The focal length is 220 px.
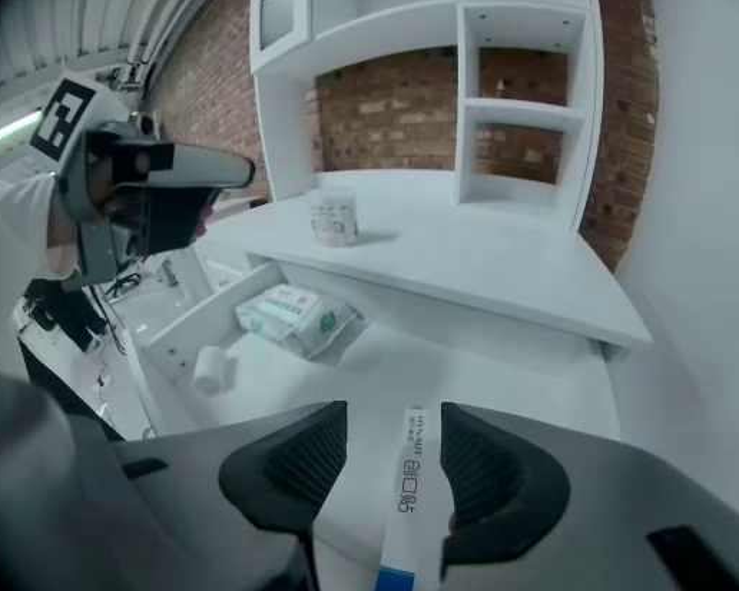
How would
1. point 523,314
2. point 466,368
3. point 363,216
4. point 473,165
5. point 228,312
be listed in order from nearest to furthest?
point 523,314
point 466,368
point 228,312
point 363,216
point 473,165

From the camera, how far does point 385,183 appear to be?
0.77 metres

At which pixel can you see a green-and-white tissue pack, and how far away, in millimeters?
(291, 318), 325 millimeters

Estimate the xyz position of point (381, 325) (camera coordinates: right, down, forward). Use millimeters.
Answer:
(20, 50, 357)

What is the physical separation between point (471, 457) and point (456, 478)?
0.02m

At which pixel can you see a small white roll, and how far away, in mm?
[212,368], 283 mm

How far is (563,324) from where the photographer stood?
15.4 cm

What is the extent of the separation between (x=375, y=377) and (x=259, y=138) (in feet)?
4.74

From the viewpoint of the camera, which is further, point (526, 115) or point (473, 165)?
point (473, 165)

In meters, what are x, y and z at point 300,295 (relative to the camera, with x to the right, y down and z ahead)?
(-0.117, 0.000, 0.362)

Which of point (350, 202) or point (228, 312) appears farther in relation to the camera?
point (228, 312)

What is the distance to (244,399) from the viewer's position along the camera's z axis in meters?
0.27

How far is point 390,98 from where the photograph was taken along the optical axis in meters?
0.64

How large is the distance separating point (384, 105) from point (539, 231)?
29.25 inches

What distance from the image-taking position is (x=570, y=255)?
9.92 inches

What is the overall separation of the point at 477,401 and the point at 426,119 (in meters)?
0.86

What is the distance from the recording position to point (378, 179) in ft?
2.54

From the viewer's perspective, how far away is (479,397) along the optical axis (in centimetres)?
23.1

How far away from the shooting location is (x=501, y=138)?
53.5 cm
